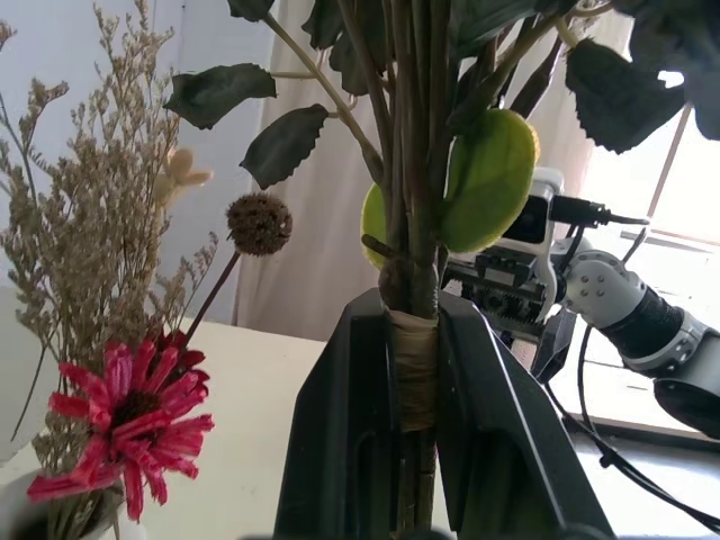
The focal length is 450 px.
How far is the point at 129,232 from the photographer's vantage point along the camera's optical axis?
17.6 centimetres

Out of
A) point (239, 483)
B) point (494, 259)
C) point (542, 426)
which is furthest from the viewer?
point (239, 483)

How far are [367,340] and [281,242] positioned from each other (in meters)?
0.13

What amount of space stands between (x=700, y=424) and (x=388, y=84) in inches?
14.09

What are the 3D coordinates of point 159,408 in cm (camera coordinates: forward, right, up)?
(17.2, -7.8, -5.3)

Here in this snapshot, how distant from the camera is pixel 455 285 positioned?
0.31 meters

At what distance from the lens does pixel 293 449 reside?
0.06m

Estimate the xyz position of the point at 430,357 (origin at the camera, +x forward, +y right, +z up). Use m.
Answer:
(0.078, 0.012, -0.015)

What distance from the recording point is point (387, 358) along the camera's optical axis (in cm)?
7.1

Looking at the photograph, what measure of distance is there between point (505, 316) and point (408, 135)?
23.7 centimetres

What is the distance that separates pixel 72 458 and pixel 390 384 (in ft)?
0.49

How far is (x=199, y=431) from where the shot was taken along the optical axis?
17.0 centimetres

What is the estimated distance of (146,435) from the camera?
0.518 ft

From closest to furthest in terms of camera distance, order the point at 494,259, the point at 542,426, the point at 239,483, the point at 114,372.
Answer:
the point at 542,426 → the point at 114,372 → the point at 494,259 → the point at 239,483

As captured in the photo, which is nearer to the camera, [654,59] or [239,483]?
[654,59]

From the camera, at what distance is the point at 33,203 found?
0.16 metres

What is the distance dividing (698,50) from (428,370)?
0.238ft

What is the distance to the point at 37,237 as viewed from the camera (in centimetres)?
16.3

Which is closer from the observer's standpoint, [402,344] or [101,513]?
[402,344]

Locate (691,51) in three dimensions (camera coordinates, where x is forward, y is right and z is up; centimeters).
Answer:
(7.6, 5.7, 3.9)

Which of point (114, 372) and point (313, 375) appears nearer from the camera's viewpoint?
point (313, 375)

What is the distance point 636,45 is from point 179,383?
182 mm

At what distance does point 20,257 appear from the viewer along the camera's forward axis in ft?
0.54
